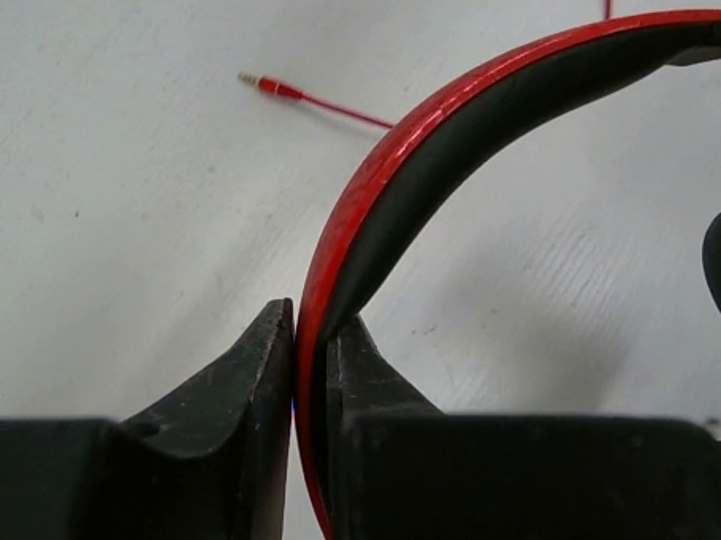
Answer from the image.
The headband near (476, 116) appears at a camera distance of 4.6 inches.
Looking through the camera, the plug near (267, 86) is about 12.4 inches away.
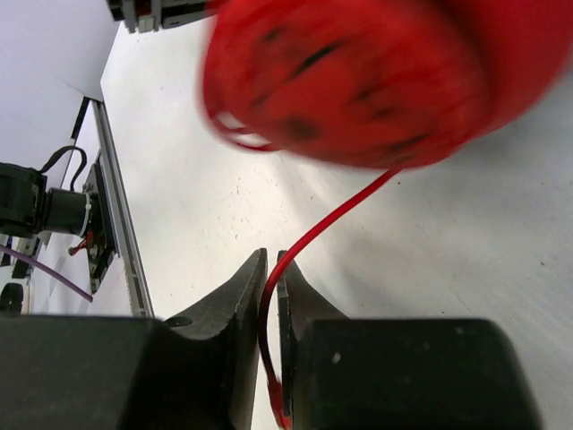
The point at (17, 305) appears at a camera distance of 32.6 inches.
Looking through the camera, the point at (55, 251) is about 28.6 inches away.
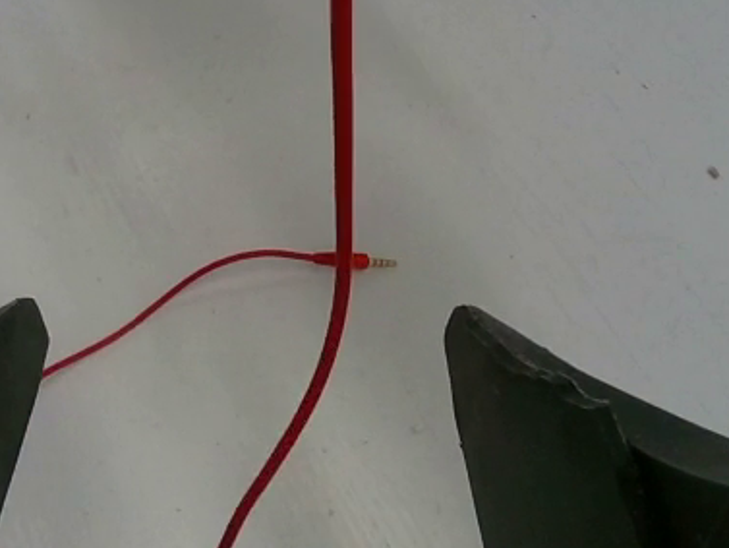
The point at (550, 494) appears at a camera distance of 4.0 inches.
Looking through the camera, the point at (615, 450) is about 3.3 inches away.
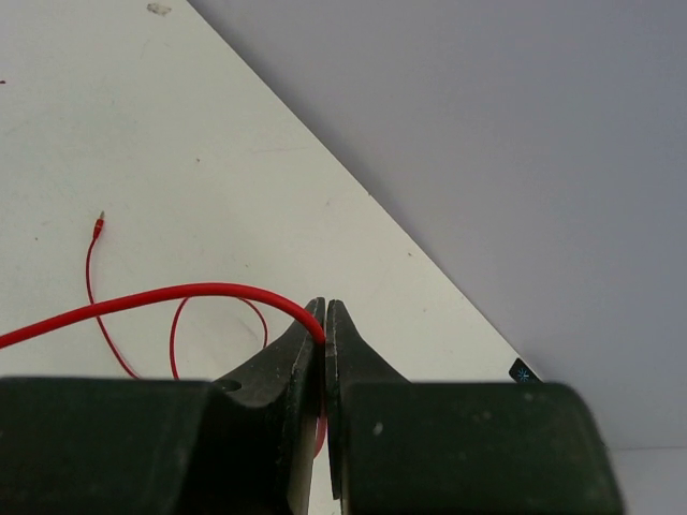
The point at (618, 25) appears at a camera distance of 12.9 inches.
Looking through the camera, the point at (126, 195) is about 18.7 inches away.
